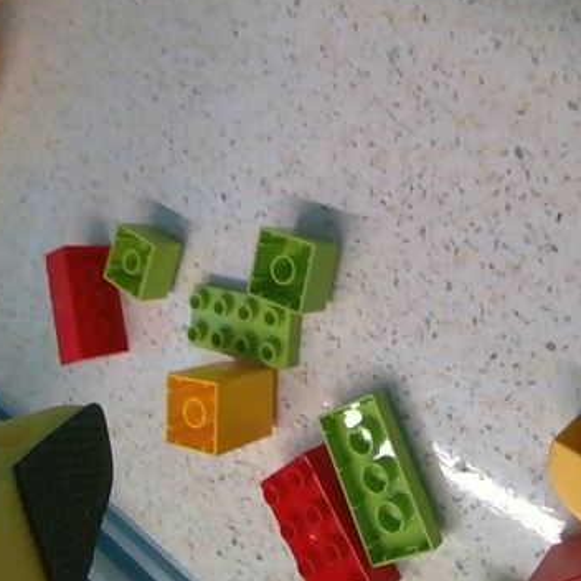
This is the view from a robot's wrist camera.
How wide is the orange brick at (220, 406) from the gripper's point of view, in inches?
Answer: I'd estimate 1.9 in.
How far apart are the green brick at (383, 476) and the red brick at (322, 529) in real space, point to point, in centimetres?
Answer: Roughly 3.5 cm in a straight line.
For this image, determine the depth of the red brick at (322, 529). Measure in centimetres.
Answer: 26.8 cm or so.
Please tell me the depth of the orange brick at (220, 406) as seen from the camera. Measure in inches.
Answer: Its depth is about 10.8 in.
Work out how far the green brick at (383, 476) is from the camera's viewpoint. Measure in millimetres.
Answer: The green brick at (383, 476) sits about 264 mm away.
